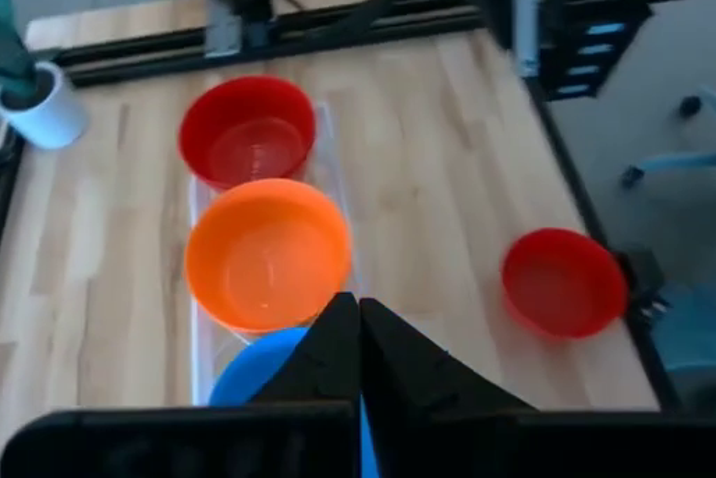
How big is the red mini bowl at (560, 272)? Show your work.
Real span ~ 11.1 cm
Opposite edges: (564, 230), (564, 336)
Apparent span = 336 - 230 = 106 px
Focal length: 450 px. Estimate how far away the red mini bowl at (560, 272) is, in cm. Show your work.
Depth = focal length * real span / apparent span = 450 * 11.1 / 106 = 47.1 cm
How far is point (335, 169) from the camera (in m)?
0.59
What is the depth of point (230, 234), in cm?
35.3
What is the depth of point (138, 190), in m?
0.60
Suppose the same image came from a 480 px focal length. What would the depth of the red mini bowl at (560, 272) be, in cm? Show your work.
Depth = focal length * real span / apparent span = 480 * 11.1 / 106 = 50.3 cm
